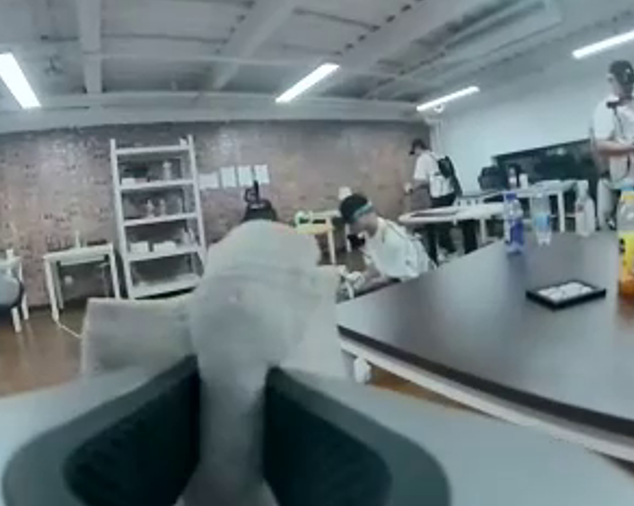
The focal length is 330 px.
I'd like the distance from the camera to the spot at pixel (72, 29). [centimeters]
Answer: 210.0 cm
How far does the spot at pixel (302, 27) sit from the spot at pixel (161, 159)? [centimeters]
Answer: 240.6 cm
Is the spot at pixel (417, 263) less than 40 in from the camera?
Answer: nope
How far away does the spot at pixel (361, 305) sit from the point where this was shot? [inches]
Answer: 34.9 in
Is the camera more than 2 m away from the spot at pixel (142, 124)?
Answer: yep
